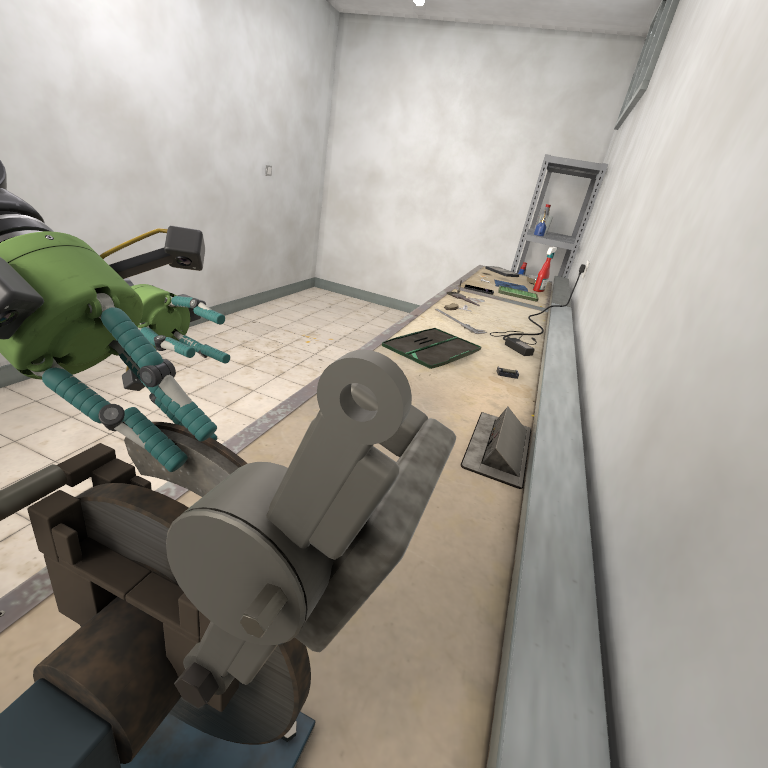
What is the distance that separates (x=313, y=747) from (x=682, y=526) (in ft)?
1.391

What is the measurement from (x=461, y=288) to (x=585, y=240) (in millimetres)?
1150

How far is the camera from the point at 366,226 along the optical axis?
15.602 ft

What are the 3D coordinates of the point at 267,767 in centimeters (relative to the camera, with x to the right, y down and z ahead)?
(-10.4, 34.2, 37.6)

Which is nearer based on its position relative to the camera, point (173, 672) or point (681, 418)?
point (173, 672)

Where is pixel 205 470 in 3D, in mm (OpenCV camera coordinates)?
(-115, 56, 271)

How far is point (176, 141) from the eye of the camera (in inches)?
113.27

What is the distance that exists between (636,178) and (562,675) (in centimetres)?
163.8

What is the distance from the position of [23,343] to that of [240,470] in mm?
172

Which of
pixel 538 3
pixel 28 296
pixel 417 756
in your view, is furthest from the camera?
pixel 538 3

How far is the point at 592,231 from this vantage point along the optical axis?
2.550 metres

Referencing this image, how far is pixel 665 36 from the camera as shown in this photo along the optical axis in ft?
6.631

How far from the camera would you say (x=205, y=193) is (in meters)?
3.244

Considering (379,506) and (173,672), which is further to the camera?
(173,672)

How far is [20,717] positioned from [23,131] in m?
2.811

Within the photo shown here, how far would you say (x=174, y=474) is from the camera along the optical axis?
0.933 feet

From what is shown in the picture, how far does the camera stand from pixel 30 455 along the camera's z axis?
1915 mm

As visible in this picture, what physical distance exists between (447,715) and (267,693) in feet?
0.834

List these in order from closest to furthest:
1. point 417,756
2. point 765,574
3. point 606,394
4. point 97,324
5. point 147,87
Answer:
point 97,324 < point 765,574 < point 417,756 < point 606,394 < point 147,87

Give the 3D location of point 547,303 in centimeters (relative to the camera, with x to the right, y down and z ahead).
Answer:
(91.9, -45.3, 237.1)

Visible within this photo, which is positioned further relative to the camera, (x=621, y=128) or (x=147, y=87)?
(x=621, y=128)

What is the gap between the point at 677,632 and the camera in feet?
1.246

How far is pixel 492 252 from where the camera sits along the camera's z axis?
172.02 inches
